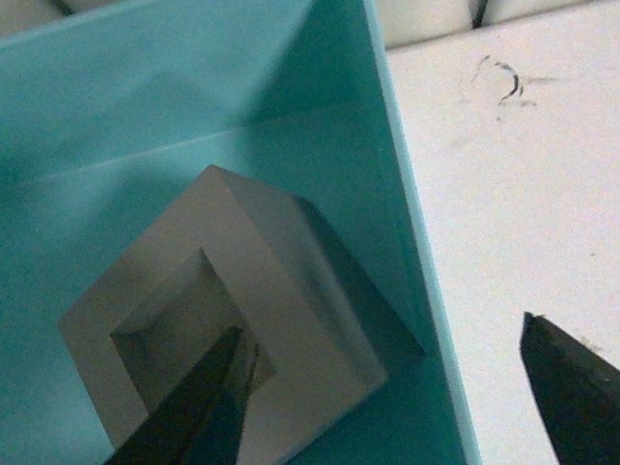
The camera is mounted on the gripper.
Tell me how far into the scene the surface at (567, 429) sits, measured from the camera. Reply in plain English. Looks like 85 mm.
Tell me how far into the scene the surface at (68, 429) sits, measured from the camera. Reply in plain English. Looks like 271 mm.
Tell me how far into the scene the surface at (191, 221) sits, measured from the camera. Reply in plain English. Looks like 196 mm.
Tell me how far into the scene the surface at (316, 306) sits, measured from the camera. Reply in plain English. Looks like 178 mm.
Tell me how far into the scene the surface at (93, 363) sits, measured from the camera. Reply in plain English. Looks like 188 mm.
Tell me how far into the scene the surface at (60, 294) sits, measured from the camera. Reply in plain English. Looks like 294 mm.
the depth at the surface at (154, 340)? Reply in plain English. About 195 mm.
